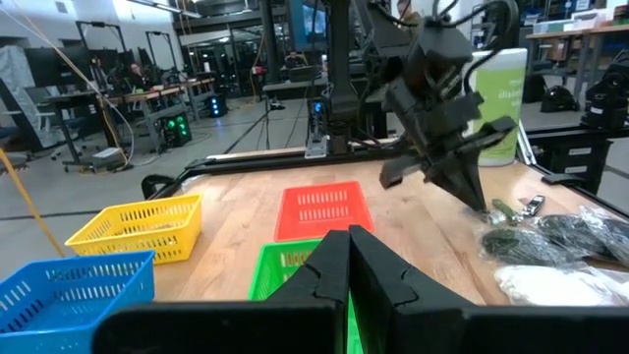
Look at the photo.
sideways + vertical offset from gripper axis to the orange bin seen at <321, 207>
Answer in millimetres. 4 millimetres left, 151 millimetres down
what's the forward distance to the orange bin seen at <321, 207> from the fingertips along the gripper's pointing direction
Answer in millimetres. around 349 millimetres
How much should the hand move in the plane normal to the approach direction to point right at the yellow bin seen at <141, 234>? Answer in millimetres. 233 millimetres left, 144 millimetres down
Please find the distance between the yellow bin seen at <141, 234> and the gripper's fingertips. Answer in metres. around 0.373 metres
